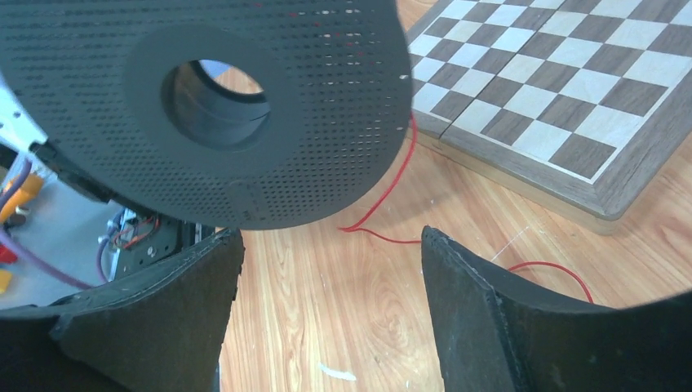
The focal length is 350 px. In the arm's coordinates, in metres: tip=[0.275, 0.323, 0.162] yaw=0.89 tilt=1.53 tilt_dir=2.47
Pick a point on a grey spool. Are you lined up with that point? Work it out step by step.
Grey spool: pixel (232, 159)
Spot straight below the gripper: (417, 330)
Offset right in the image ≈ -0.057 m
Offset up in the image ≈ 0.058 m
Image right, in the arm's axes = (cos(yaw), sin(yaw)) = (cos(0.89), sin(0.89)) = (0.629, 0.777)
Image up, in the arm's axes = (-sin(yaw), cos(yaw)) = (-0.777, 0.629)
Move = offset right × image right + offset up × image up = -0.057 × (0.629, 0.777) + 0.058 × (-0.777, 0.629) = (-0.081, -0.008) m
Target = tip + move = (0.275, 0.323) + (-0.081, -0.008) = (0.194, 0.315) m
Length of the move = √((-0.081)² + (-0.008)²) = 0.081 m
Lined up (within 0.02 m)? 0.081 ≥ 0.02, so no
